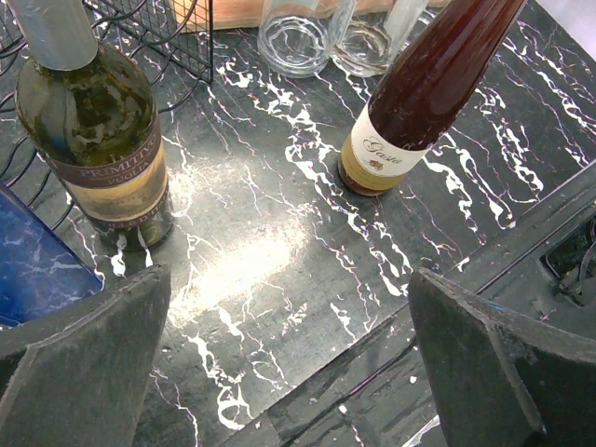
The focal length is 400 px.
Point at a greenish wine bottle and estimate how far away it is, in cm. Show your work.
Position in the image: (86, 106)
Endpoints: (27, 132), (156, 110)
Size in pixels = sqrt((156 - 27)^2 + (132 - 110)^2) = 131 px
Physical size ≈ 6.9 cm
Distance = focal length * physical size / size in pixels = 400 * 6.9 / 131 = 21.1 cm
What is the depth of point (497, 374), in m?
0.085
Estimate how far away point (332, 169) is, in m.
0.463
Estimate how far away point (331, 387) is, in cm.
38.5
